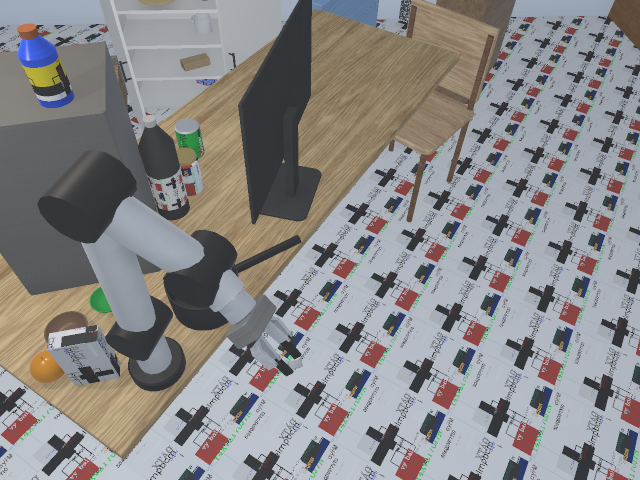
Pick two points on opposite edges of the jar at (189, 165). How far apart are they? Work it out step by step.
True span ≈ 13.5 cm
Opposite edges: (185, 148), (196, 193)
Span in the image = sqrt((196 - 185)^2 + (193 - 148)^2) = 46 px
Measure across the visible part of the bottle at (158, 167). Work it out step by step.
True span ≈ 8.4 cm
Opposite edges: (145, 171), (178, 163)
Span in the image = sqrt((178 - 145)^2 + (171 - 163)^2) = 34 px
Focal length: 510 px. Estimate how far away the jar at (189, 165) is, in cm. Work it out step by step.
Depth = focal length * true span / span in the image = 510 * 13.5 / 46 = 149.7 cm
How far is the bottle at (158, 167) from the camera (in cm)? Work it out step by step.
Depth = focal length * true span / span in the image = 510 * 8.4 / 34 = 126.0 cm
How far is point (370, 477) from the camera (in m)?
1.774
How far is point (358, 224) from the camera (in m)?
2.532
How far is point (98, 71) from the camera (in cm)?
103.5
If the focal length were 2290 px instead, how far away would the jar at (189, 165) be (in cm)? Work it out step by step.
Depth = focal length * true span / span in the image = 2290 * 13.5 / 46 = 672.1 cm
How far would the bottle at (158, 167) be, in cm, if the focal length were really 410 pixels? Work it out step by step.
Depth = focal length * true span / span in the image = 410 * 8.4 / 34 = 101.3 cm
